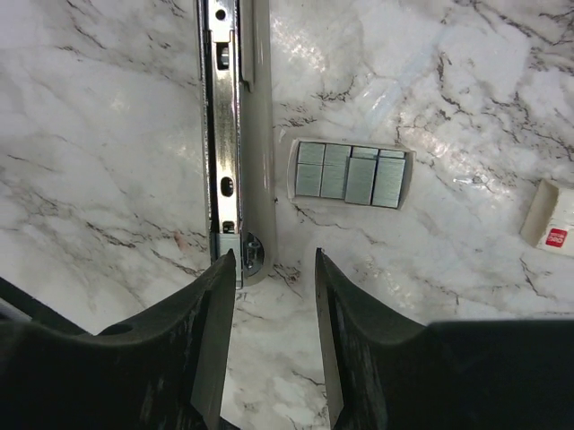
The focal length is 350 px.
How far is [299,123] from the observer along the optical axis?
17.6 centimetres

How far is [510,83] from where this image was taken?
6.42 inches

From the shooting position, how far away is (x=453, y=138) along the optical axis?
172 millimetres

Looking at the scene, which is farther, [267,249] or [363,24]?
[267,249]

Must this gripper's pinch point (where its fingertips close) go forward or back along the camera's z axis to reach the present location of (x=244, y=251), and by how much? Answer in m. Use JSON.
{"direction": "forward", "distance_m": 0.019}

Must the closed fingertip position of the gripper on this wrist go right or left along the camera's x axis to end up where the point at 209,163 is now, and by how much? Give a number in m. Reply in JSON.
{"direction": "left", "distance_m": 0.031}

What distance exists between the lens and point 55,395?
0.039 m

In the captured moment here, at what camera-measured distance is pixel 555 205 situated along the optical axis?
0.161 metres

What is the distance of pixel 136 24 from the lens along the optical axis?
16.9 cm

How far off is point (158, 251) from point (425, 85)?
0.166 metres

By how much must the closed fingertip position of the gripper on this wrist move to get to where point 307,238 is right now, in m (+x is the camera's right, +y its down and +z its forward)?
(0.016, -0.008, 0.044)

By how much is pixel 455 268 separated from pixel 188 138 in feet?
0.519

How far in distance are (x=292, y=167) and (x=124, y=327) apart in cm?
11.9

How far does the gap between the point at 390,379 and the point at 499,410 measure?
0.020 m

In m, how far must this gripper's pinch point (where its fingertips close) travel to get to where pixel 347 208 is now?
0.058

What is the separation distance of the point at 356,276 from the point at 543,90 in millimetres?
128

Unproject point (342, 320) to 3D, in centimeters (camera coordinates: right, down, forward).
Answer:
(1.2, 2.4, 8.1)

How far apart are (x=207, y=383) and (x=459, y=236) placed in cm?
14.9

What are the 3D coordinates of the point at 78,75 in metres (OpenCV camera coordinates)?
(-0.108, -0.072, 0.178)

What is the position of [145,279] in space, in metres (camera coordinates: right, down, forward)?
(-0.085, 0.037, 0.208)

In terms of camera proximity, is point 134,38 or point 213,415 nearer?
point 213,415

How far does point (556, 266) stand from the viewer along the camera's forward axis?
0.186 metres

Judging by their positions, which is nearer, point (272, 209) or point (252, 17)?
point (252, 17)

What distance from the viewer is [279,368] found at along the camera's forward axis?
0.716 feet

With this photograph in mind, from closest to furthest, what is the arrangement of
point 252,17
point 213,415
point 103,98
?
point 213,415, point 252,17, point 103,98

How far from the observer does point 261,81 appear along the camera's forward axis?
171mm

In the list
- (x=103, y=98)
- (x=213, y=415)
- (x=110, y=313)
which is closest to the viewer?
(x=213, y=415)
